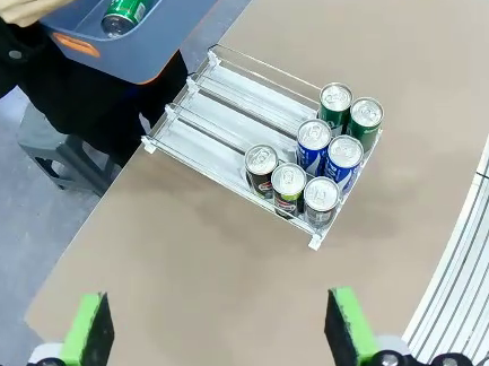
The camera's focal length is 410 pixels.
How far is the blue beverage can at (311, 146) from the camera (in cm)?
59.5
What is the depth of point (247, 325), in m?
0.636
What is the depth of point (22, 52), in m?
0.484
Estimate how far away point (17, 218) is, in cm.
177.9
